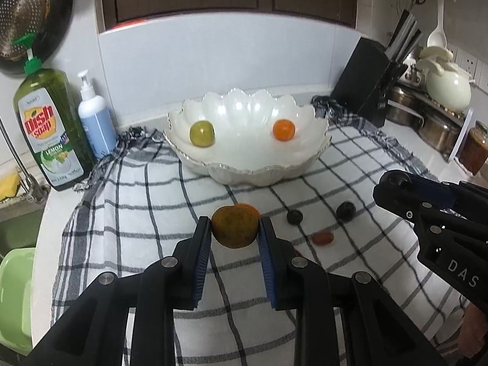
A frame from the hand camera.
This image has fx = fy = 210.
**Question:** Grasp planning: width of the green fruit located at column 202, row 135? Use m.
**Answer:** Approx. 0.045 m

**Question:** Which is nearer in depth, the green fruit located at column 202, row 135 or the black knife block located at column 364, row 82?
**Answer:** The green fruit

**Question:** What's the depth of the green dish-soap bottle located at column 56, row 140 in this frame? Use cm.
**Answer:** Approx. 26.5 cm

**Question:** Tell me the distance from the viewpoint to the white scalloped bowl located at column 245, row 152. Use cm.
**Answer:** Approx. 38.8 cm

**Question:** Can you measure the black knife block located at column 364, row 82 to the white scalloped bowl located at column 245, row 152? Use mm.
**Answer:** Approx. 367 mm

